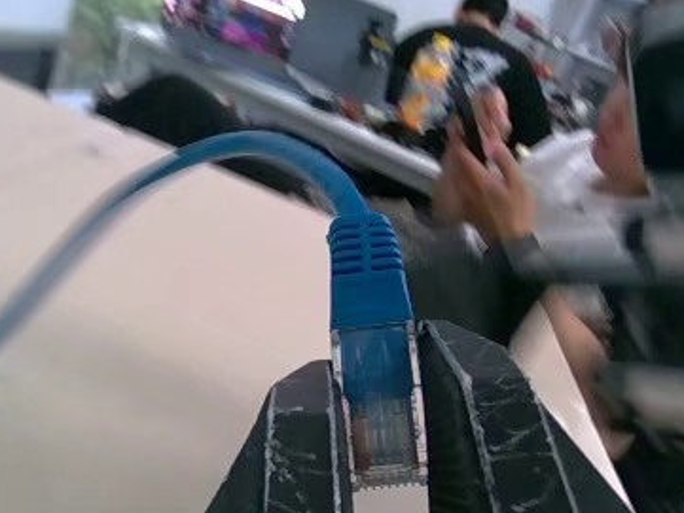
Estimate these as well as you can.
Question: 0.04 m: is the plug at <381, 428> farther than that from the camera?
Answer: yes

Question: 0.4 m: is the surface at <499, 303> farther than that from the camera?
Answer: no

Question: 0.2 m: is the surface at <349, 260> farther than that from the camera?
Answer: no

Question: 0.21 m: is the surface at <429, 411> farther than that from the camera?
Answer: no

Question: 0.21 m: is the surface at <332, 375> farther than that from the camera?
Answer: no

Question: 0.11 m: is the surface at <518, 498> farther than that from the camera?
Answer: no

